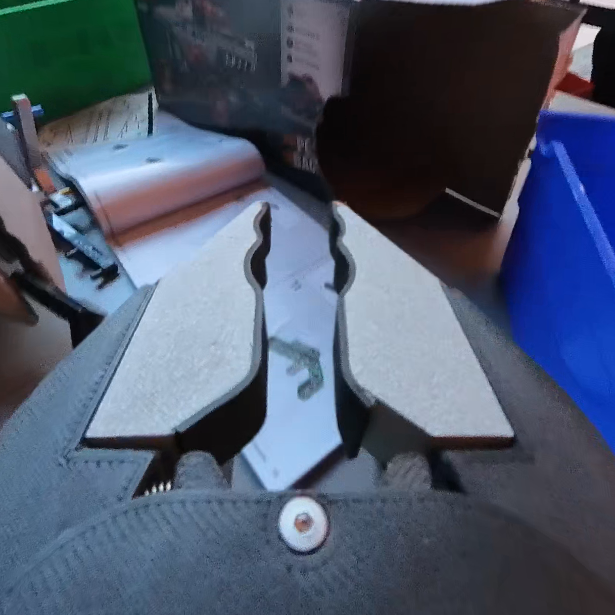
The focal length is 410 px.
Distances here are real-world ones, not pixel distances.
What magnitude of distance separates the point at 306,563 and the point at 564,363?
0.479 feet

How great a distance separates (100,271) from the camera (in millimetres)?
247

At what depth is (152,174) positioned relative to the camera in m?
0.270

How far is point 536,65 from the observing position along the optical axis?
21.0cm

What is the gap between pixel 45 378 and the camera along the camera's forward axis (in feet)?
0.695

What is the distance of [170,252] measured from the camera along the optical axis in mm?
266

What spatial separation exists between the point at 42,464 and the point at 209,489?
0.025 meters

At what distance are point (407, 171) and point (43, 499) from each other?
27.9cm

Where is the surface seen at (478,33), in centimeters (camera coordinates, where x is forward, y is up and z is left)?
(20.1, 15.1, -9.3)

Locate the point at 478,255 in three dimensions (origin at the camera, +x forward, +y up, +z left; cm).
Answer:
(27.6, 3.9, -11.5)

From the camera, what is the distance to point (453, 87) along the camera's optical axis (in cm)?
22.7

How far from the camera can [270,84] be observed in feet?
0.888

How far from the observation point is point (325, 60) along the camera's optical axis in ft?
0.746

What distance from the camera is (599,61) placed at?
61.32 inches

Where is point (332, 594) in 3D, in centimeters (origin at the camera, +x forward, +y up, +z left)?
(5.0, -3.0, -0.2)
